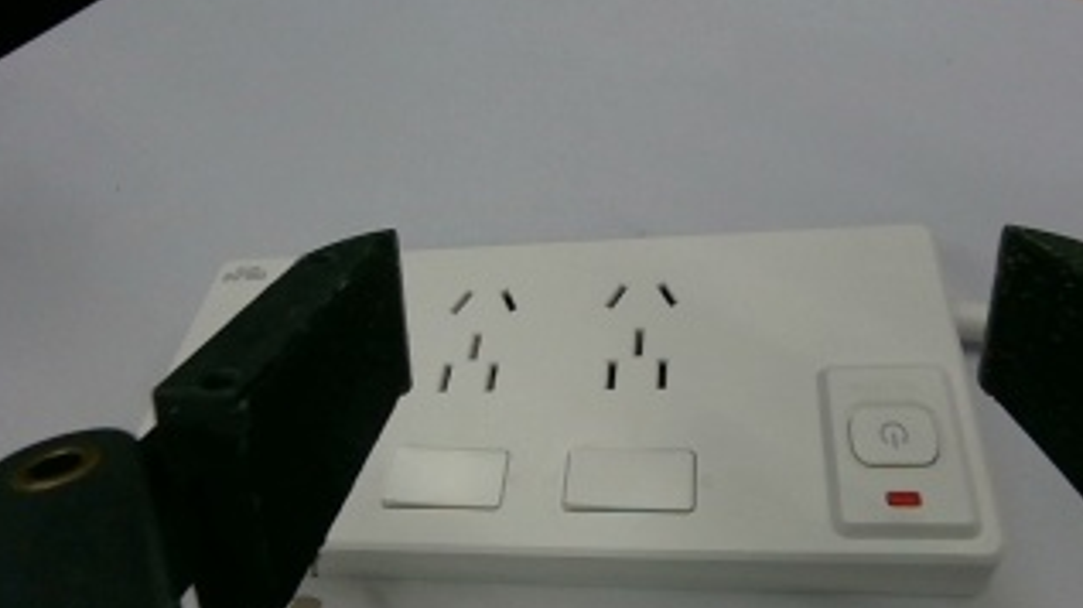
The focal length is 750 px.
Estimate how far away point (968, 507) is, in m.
0.15
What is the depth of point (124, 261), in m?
0.28
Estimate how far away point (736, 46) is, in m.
0.29
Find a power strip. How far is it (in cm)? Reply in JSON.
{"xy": [684, 415], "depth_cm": 17.4}
